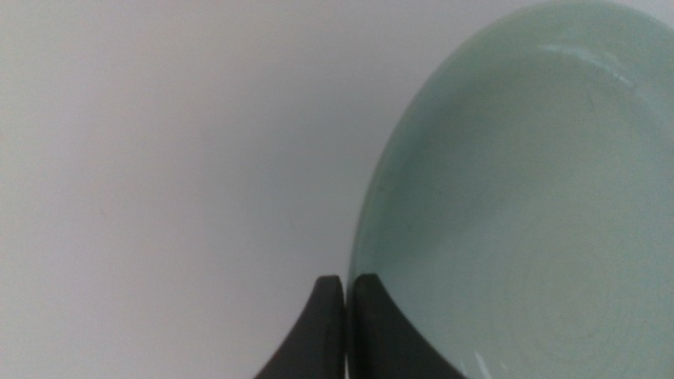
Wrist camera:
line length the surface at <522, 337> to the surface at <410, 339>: 8.8 cm
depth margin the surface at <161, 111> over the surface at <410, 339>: 20.6 cm
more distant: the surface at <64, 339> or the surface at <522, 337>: the surface at <64, 339>
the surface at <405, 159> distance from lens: 15.2 cm
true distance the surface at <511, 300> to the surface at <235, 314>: 17.4 cm
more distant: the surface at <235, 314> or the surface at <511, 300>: the surface at <235, 314>
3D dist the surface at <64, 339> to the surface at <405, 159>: 21.5 cm
